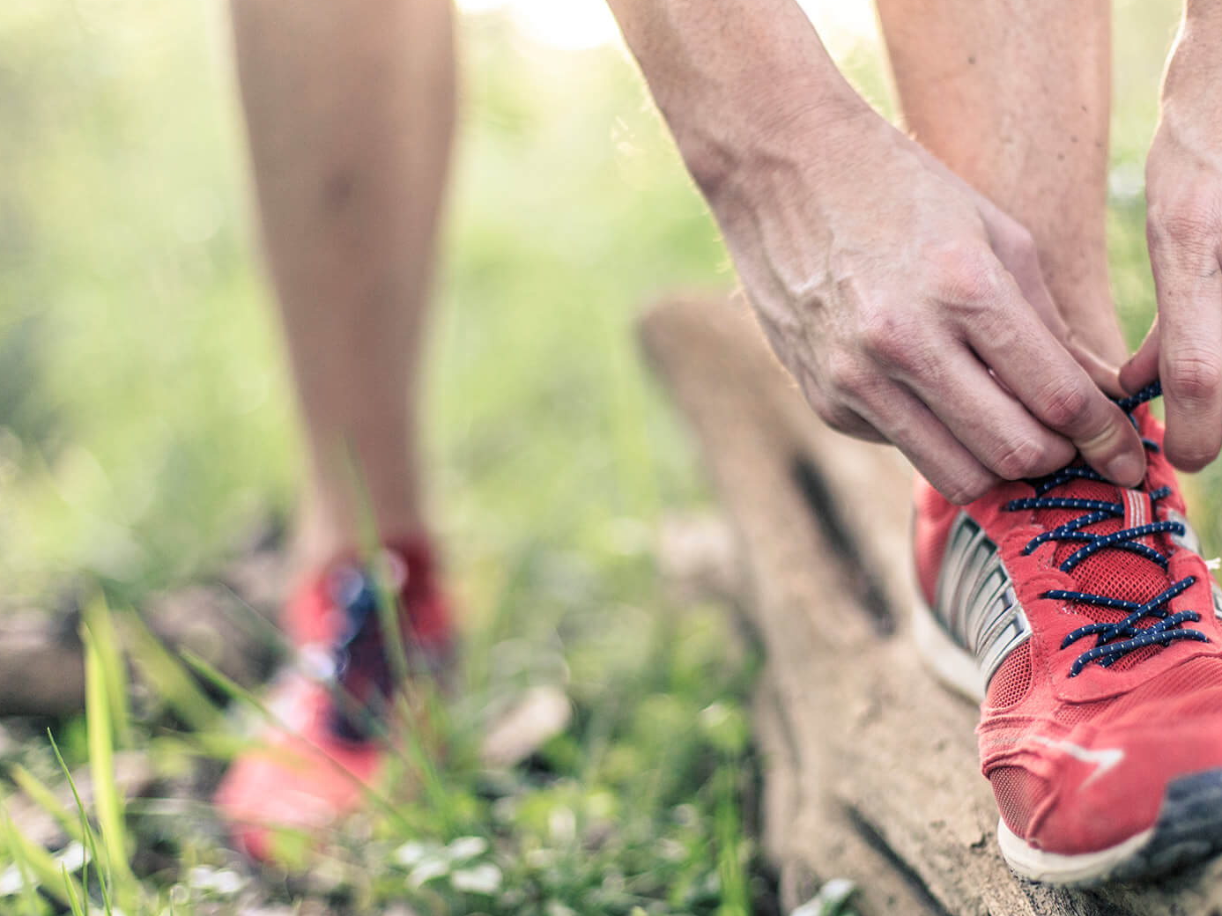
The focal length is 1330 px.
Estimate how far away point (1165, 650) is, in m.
0.415
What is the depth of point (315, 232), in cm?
72.3
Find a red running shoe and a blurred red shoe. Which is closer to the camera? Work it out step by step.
Red running shoe: at (1114, 675), depth ≈ 40.8 cm
Blurred red shoe: at (337, 698), depth ≈ 68.5 cm
Compare the depths: 40.8 < 68.5
Answer: red running shoe
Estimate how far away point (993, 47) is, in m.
0.499
